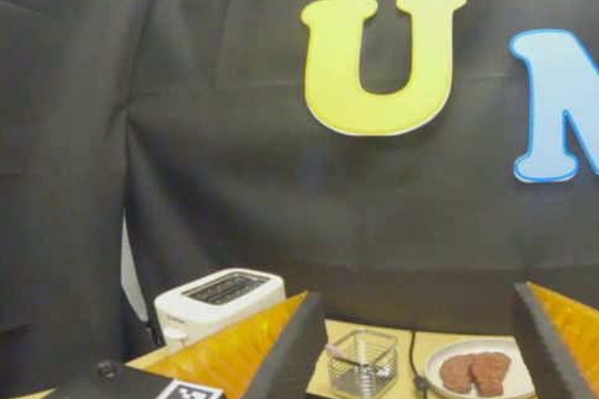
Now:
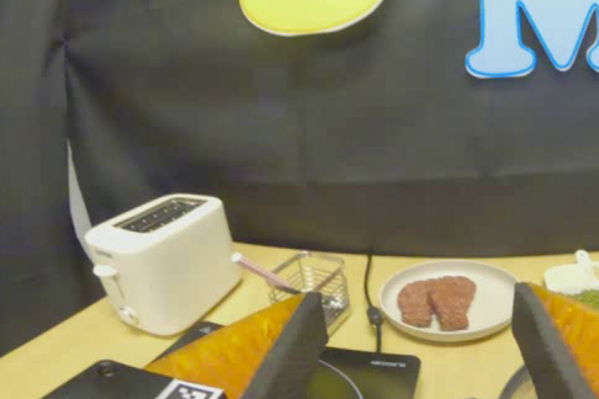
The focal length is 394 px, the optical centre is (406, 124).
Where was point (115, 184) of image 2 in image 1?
[171, 249]
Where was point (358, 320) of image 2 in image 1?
[404, 387]
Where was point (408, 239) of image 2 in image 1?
[453, 319]
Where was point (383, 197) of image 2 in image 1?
[432, 283]
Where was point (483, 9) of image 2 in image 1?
[533, 118]
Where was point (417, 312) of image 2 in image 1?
[458, 381]
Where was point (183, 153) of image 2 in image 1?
[242, 229]
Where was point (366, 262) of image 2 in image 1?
[411, 337]
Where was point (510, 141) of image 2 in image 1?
[551, 236]
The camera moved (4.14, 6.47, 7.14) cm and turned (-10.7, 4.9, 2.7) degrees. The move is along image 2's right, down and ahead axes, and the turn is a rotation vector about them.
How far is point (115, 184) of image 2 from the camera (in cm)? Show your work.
Match in image 1: (171, 249)
Lens distortion: too large to triangulate
Depth: about 77.9 cm
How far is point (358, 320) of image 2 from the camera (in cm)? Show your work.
Match in image 1: (404, 387)
Lens distortion: too large to triangulate
Depth: about 50.1 cm
